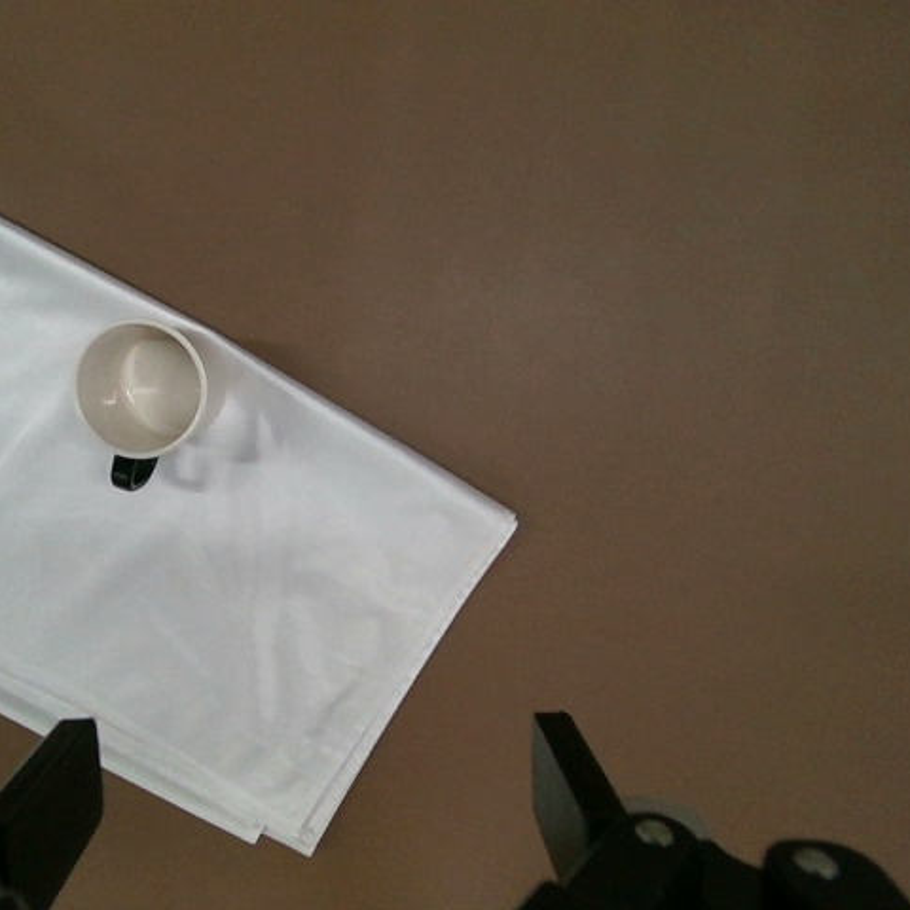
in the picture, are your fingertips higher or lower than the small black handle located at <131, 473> lower
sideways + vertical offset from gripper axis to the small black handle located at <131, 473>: left: 6.1 in; up: 0.3 in
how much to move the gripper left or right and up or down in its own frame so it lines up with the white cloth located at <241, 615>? left: 3.4 in; down: 4.6 in
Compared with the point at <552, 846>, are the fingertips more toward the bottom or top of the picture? top
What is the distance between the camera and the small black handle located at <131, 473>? approximately 20.7 in
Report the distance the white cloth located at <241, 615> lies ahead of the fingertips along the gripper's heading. approximately 16.6 in
